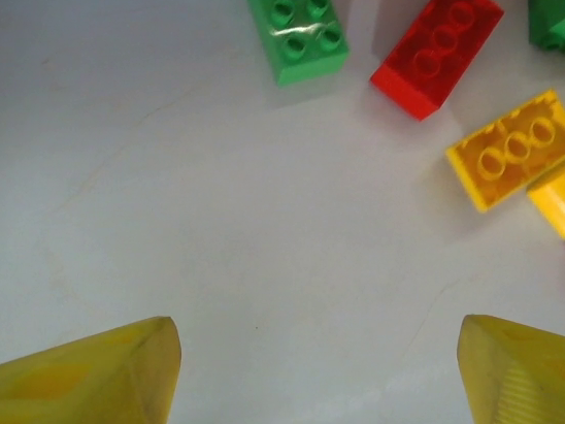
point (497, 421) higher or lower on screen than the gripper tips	lower
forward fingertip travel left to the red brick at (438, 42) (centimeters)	12.4
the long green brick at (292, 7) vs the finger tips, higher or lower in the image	higher
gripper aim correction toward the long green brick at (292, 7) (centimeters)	left 1.1, then up 6.6
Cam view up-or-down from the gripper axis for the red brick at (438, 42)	up
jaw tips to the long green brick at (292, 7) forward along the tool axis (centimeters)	11.3
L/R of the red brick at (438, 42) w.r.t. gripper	right
